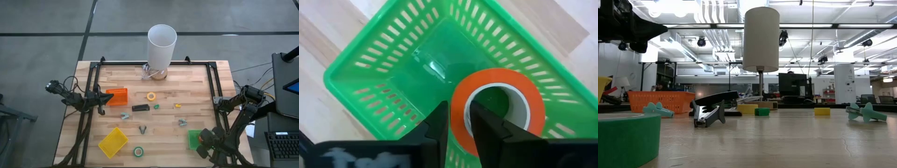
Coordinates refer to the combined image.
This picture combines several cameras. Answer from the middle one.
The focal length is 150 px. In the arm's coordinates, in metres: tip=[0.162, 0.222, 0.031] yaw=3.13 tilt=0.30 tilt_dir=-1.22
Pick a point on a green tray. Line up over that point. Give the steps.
Green tray: at (383, 70)
Where the gripper would land: (462, 109)
Offset right in the picture: about -0.077 m
Offset up in the picture: about 0.028 m
Picture right, in the arm's axes = (cos(yaw), sin(yaw)) = (cos(3.13), sin(3.13)) = (-1.000, 0.012)
Picture up, in the arm's axes = (-sin(yaw), cos(yaw)) = (-0.012, -1.000)
Move = offset right * picture right + offset up * picture up = -0.077 * (-1.000, 0.012) + 0.028 * (-0.012, -1.000) = (0.077, -0.029) m
New position = tip + move = (0.162, 0.222) + (0.077, -0.029) = (0.239, 0.193) m
Distance to move = sqrt(0.077^2 + (-0.029)^2) = 0.082 m
Lined up before moving (within 0.02 m)? 0.082 >= 0.02, so no
